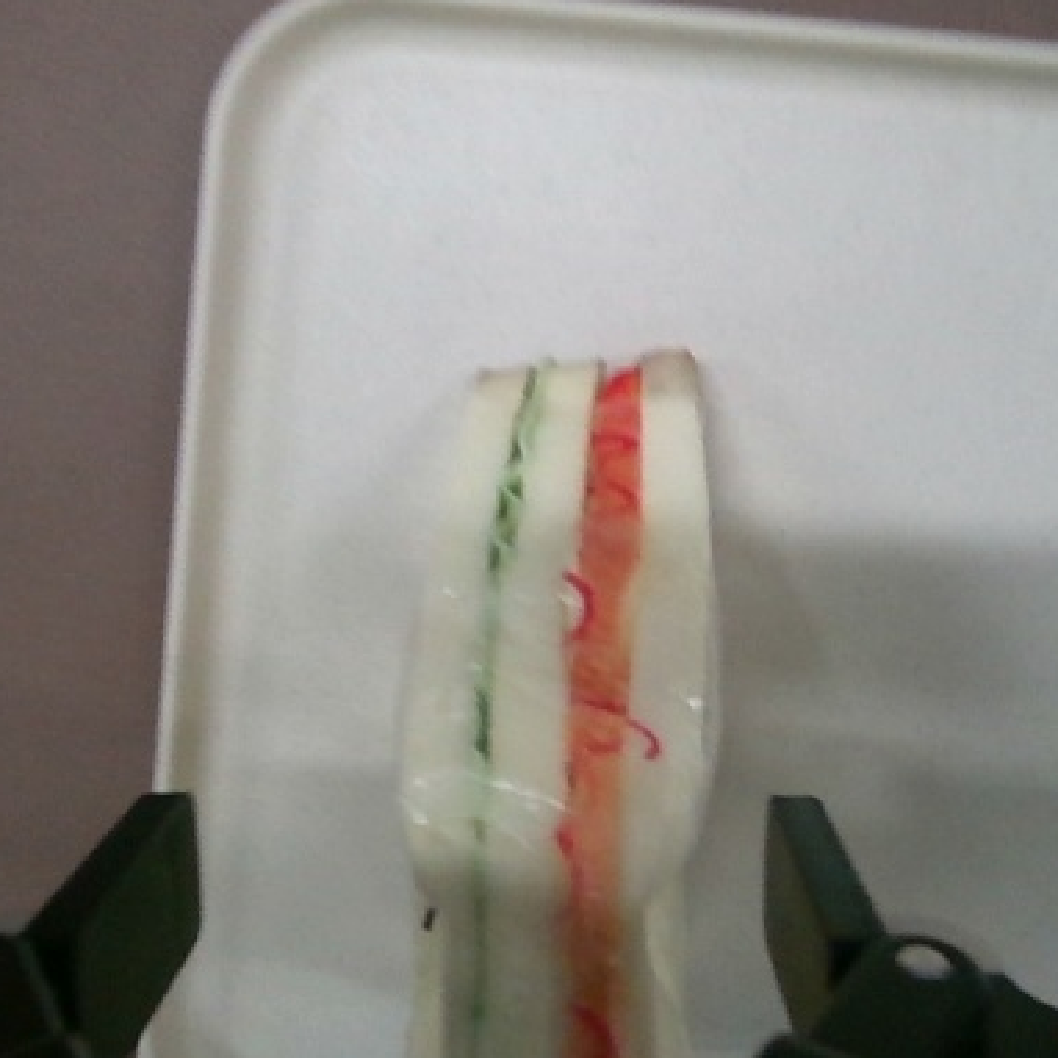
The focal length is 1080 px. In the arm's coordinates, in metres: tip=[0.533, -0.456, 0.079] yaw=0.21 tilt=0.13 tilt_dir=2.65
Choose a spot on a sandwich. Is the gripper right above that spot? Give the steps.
Sandwich: pixel (563, 715)
Where the gripper would land: (490, 820)
Gap right in the image ≈ 0.011 m
Gap up in the image ≈ 0.014 m
Image right, in the arm's axes = (cos(yaw), sin(yaw)) = (cos(0.21), sin(0.21)) = (0.978, 0.208)
Image up, in the arm's axes = (-sin(yaw), cos(yaw)) = (-0.208, 0.978)
Move = gap right × image right + gap up × image up = 0.011 × (0.978, 0.208) + 0.014 × (-0.208, 0.978) = (0.008, 0.016) m
Goal = tip + move = (0.533, -0.456) + (0.008, 0.016) = (0.541, -0.440) m
Length of the move = √(0.008² + 0.016²) = 0.018 m
Lined up (within 0.02 m)? 0.018 < 0.02, so yes
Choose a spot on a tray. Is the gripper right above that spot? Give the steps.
Tray: pixel (1003, 350)
Where the gripper would land: (490, 820)
Gap right in the image ≈ 0.095 m
Gap up in the image ≈ 0.072 m
Image right, in the arm's axes = (cos(yaw), sin(yaw)) = (cos(0.21), sin(0.21)) = (0.978, 0.208)
Image up, in the arm's axes = (-sin(yaw), cos(yaw)) = (-0.208, 0.978)
Move = gap right × image right + gap up × image up = 0.095 × (0.978, 0.208) + 0.072 × (-0.208, 0.978) = (0.078, 0.090) m
Goal = tip + move = (0.533, -0.456) + (0.078, 0.090) = (0.611, -0.366) m
Length of the move = √(0.078² + 0.090²) = 0.119 m
Lined up (within 0.02 m)? 0.119 ≥ 0.02, so no
